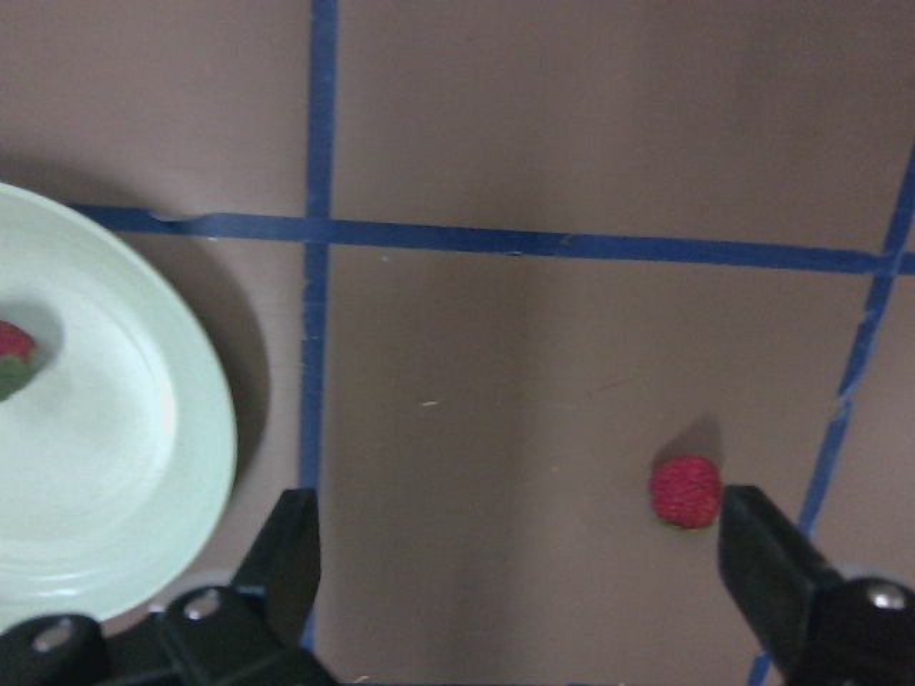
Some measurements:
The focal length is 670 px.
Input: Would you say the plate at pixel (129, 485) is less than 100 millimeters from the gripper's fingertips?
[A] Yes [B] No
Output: B
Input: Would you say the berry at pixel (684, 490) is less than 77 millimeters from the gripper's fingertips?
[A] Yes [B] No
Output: B
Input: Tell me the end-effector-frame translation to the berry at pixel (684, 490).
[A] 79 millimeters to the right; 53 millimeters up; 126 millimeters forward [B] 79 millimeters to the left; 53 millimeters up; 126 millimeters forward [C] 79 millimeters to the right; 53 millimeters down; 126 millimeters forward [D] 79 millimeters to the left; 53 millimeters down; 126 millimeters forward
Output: C
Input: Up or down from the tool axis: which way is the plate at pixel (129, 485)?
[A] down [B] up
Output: A
